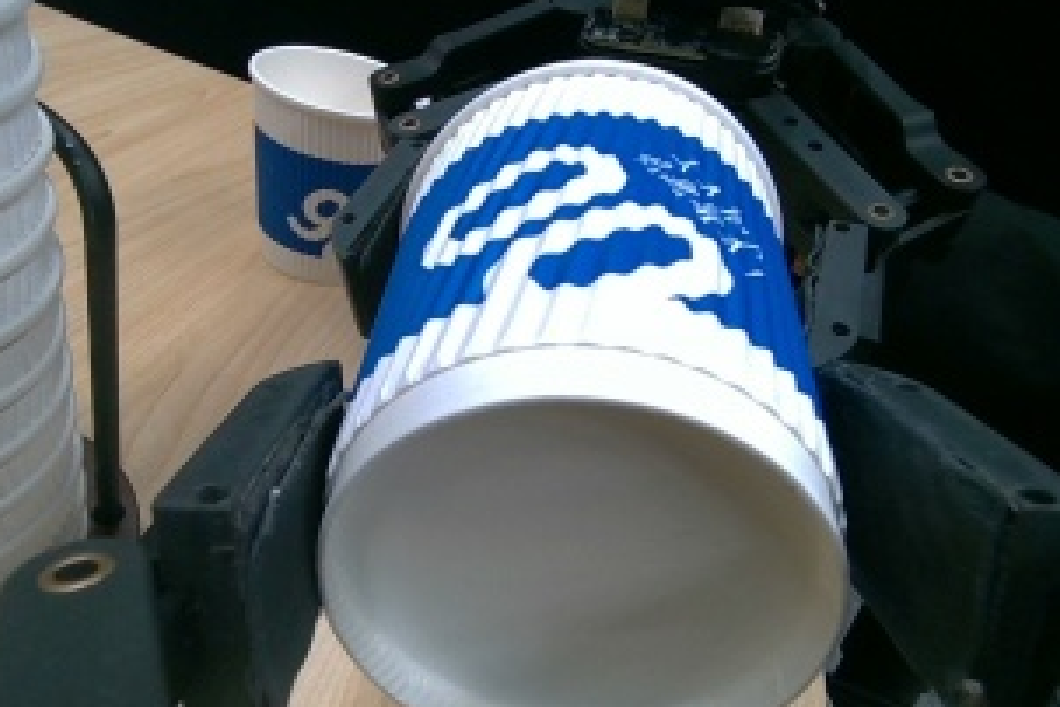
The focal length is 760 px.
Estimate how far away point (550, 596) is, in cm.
7.8
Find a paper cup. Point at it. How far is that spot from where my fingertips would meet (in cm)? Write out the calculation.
Where the fingertips would meet: at (566, 421), depth ~ 11.4 cm
Paper cup: at (585, 589), depth ~ 7.7 cm
Ahead = object depth - fingertip depth = 7.7 - 11.4 = -3.7 cm
Right of the fingertips ~ -0.1 cm
Down from the fingertips ~ 1.5 cm
Total distance = sqrt(ahead**2 + right**2 + down**2) = sqrt((-3.7)**2 + (-0.1)**2 + 1.5**2) = 4.0 cm
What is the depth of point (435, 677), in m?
0.085
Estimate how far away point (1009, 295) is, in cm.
27.8
